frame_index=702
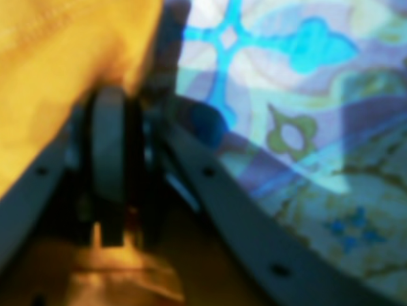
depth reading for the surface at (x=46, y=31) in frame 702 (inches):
4.3
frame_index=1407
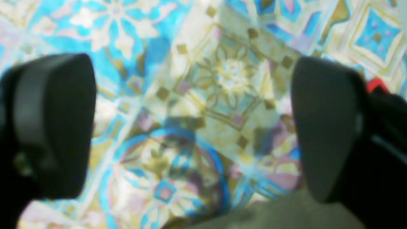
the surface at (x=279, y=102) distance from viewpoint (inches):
9.8
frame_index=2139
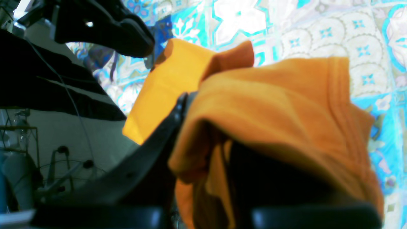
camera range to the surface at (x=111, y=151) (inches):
48.2
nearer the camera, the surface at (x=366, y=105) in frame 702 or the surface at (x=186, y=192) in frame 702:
surface at (x=186, y=192) in frame 702
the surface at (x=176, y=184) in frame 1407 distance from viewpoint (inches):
9.3
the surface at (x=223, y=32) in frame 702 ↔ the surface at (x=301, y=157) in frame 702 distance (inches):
1.7
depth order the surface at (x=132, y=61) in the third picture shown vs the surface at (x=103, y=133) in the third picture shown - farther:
surface at (x=103, y=133) in the third picture shown
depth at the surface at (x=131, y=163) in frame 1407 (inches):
9.1
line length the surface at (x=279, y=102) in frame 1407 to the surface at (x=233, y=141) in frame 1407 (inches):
1.7
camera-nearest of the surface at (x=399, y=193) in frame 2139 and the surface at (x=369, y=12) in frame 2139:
surface at (x=399, y=193) in frame 2139
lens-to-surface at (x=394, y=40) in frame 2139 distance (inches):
6.3
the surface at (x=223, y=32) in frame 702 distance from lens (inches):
4.4
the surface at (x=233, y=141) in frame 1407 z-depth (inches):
9.6
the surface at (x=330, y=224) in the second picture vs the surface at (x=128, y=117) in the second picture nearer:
surface at (x=128, y=117) in the second picture
